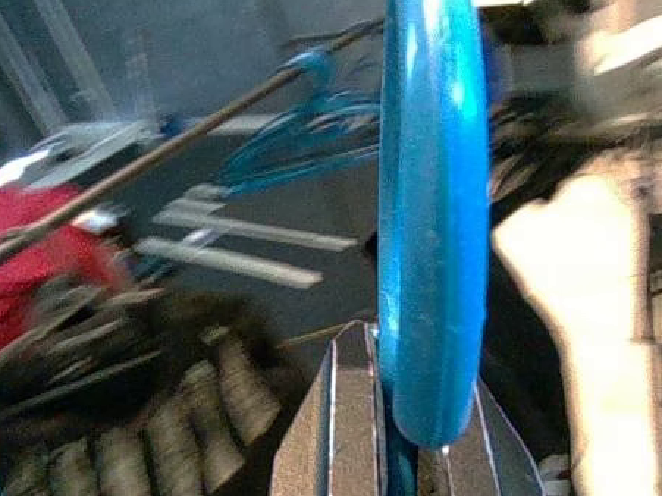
Is the separation between point (442, 264) and the camera under 2 centimeters?
No
So how far is point (188, 418) from point (473, 112)? (in cm) A rough figure will do.
63
Depth of point (397, 405) from the viewer? (in cm) A rough figure will do.
7
I'd like the distance from the camera to point (188, 418). (in cm) A rough figure will do.
63
